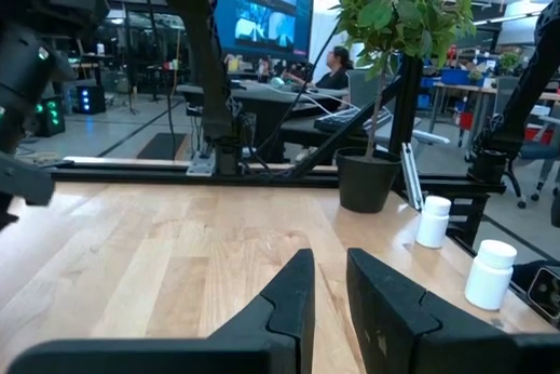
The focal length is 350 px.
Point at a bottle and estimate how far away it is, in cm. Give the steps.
Position in the image: (490, 276)
Edge pixels: (479, 307), (501, 242)
Size in pixels = √((501 - 479)² + (307 - 242)²) = 69 px
Physical size ≈ 8.0 cm
Depth = focal length · physical size / size in pixels = 350 · 8.0 / 69 = 40.6 cm
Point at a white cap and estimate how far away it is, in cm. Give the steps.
Position in the image: (497, 254)
Edge pixels: (492, 267), (500, 242)
Size in pixels = √((500 - 492)² + (267 - 242)²) = 26 px
Physical size ≈ 2.9 cm
Depth = focal length · physical size / size in pixels = 350 · 2.9 / 26 = 39.0 cm
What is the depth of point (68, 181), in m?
0.69
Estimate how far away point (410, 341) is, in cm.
6.0
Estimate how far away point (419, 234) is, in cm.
54.4
